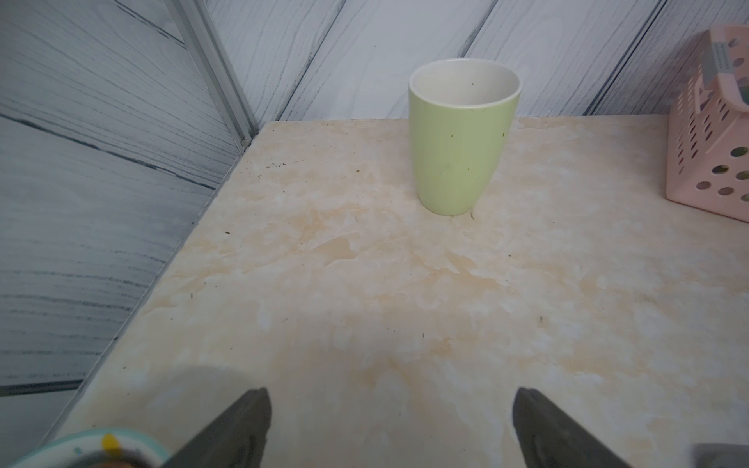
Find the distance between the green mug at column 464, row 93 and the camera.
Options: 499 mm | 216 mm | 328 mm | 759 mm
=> 216 mm
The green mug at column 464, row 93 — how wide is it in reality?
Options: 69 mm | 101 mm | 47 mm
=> 69 mm
